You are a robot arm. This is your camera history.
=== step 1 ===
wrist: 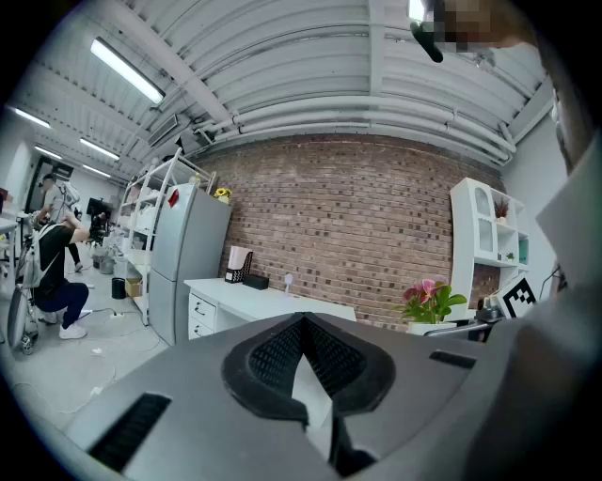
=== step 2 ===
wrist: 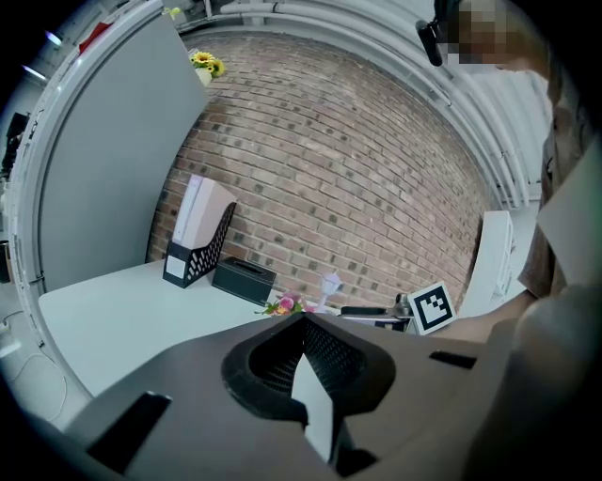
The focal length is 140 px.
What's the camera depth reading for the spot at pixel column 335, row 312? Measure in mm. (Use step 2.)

633 mm.

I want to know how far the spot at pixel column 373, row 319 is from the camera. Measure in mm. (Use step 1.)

1043 mm.

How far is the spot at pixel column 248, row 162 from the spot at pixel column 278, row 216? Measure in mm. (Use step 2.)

299 mm.

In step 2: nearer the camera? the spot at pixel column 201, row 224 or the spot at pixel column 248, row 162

The spot at pixel column 201, row 224.

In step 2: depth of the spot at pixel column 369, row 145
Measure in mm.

648 mm.

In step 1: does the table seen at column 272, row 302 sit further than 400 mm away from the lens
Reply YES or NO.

YES.

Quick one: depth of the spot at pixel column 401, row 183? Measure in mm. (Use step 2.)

686 mm.

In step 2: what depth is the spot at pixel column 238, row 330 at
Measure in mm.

76 mm.

